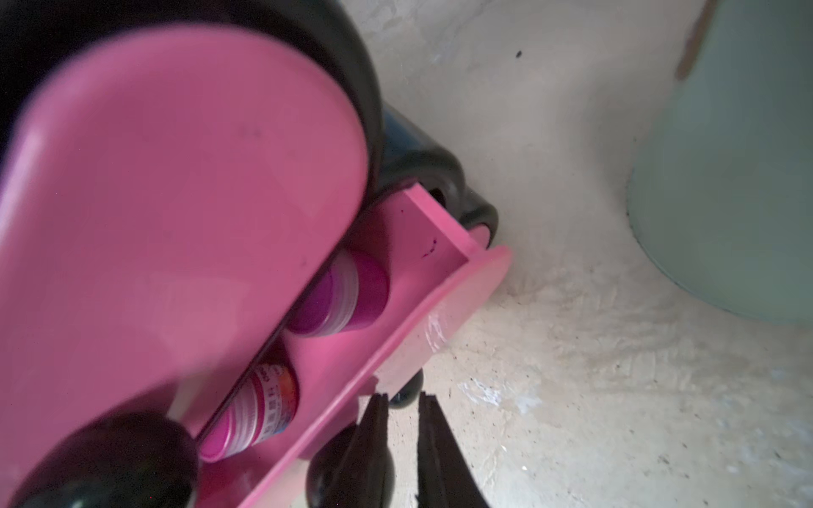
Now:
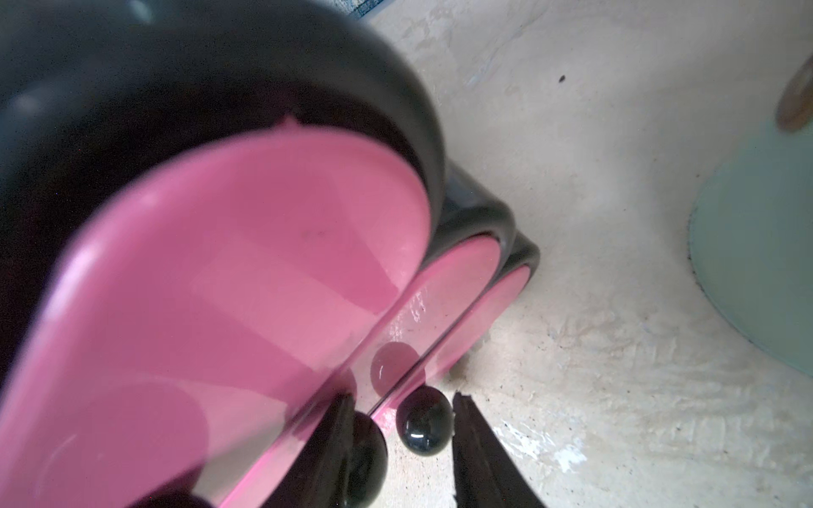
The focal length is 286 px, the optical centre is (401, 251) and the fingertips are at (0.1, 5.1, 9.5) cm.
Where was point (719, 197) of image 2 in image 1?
[650, 158]
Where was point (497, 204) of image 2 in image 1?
[444, 153]
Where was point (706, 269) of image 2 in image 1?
[642, 223]
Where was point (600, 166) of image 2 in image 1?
[552, 135]
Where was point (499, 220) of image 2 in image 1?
[446, 169]
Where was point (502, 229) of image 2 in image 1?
[451, 179]
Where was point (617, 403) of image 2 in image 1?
[567, 349]
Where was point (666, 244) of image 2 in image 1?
[608, 203]
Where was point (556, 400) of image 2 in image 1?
[515, 352]
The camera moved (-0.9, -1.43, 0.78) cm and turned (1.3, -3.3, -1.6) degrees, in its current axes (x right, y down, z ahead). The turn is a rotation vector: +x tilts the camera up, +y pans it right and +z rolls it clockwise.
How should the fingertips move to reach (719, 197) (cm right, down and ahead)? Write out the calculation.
Same point in image 1: (650, 158)
Lens distortion: small
Corrected for the turn = (650, 158) rotated by (-1.3, 3.3, 1.6) degrees = (681, 168)
Disparity in x = 681 - 719 = -38 px
Pixels from centre = 681 - 401 = 280 px
Depth = (focal length × move right - pixels from centre × move ahead) / disparity = (286 × (-0.9) - 280 × 0.78) / (-38) = (-257.4 - 218.4) / (-38) = -475.8 / (-38) = 12.5 cm
Right of the camera ≈ 14.0 cm
Down from the camera ≈ -2.2 cm
From the fingertips = (right, down, depth) - fingertips = (14.0, -2.2, 12.5) - (0.1, 5.1, 9.5) = (13.9, -7.3, 3.0) cm
Would closing now pinch that exact spot? no
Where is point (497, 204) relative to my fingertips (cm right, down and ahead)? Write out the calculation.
Same point in image 1: (444, 153)
Lens distortion: small
Corrected for the turn = (444, 153) rotated by (-1.3, 3.3, 1.6) degrees = (463, 161)
Disparity in y = 161 - 204 = -43 px
Pixels from centre = 161 - 251 = -90 px
Depth = (focal length × move down - pixels from centre × move ahead) / disparity = (286 × (-1.43) - (-90) × 0.78) / (-43) = (-408.98 - (-70.2)) / (-43) = -338.78 / (-43) = 7.9 cm
Right of the camera = (x - centre x) × depth / focal length = (497 - 401) × 7.9 / 286 = 2.7 cm
Down from the camera = (y - centre y) × depth / focal length = (204 - 251) × 7.9 / 286 = -1.3 cm
From the fingertips = (right, down, depth) - fingertips = (2.7, -1.3, 7.9) - (0.1, 5.1, 9.5) = (2.6, -6.4, -1.6) cm
Would closing now pinch that exact spot? no
